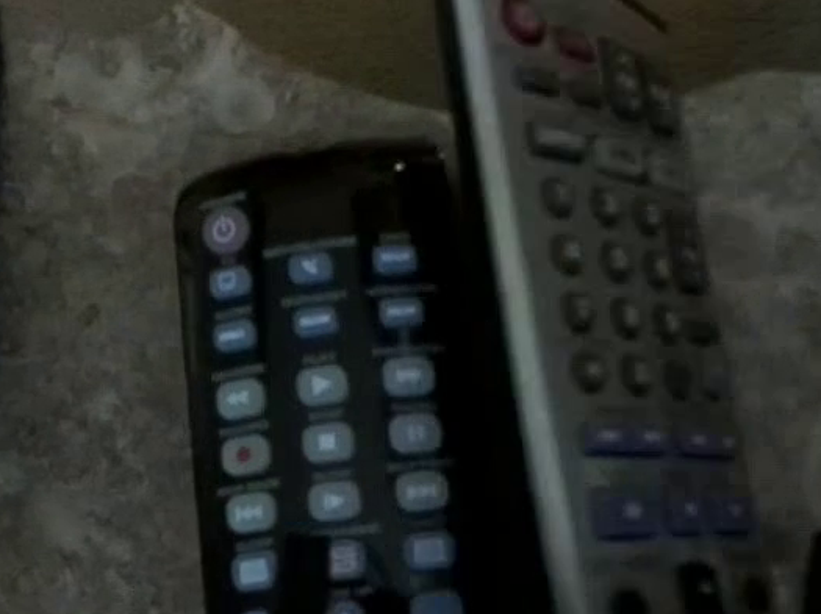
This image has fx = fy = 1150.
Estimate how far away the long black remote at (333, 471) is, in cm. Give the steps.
Actual size ≈ 4.3 cm
Opposite edges: (196, 480), (452, 465)
Size in pixels = √((452 − 196)² + (480 − 465)²) = 256 px
Depth = focal length × actual size ÷ size in pixels = 1150 × 4.3 ÷ 256 = 19.3 cm
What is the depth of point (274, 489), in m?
0.187
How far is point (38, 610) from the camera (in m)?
0.227
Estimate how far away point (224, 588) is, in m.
0.188
